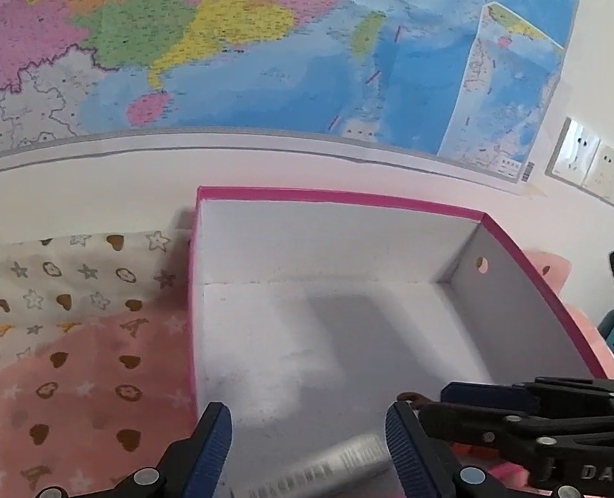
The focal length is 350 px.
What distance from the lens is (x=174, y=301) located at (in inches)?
12.31

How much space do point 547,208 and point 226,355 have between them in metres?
0.459

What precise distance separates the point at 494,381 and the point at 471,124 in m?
0.265

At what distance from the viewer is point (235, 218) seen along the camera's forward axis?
0.944 ft

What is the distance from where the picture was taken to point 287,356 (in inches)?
10.93

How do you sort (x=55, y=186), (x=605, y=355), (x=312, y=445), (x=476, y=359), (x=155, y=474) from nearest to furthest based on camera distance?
(x=155, y=474) < (x=312, y=445) < (x=55, y=186) < (x=476, y=359) < (x=605, y=355)

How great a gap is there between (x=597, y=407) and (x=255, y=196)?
0.280m

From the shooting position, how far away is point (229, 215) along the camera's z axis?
0.284 m

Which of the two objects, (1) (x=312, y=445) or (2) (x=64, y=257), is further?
(2) (x=64, y=257)

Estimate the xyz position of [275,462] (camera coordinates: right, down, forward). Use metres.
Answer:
(-0.022, 0.144, 0.202)

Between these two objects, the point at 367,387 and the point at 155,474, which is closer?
the point at 155,474

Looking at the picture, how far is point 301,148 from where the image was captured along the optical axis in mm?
308

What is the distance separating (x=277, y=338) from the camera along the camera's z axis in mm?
291

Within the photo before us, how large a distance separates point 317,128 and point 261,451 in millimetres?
267

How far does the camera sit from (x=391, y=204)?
0.316 metres

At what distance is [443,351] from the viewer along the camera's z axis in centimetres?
31.1

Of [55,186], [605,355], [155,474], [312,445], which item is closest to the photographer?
[155,474]

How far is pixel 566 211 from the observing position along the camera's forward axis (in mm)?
416

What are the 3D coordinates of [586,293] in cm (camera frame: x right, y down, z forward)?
(60.0, 5.9, 56.6)

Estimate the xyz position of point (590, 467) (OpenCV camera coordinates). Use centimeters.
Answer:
(10.5, 7.1, 7.4)

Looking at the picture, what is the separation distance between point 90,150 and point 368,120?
0.815ft

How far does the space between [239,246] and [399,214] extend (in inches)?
5.96
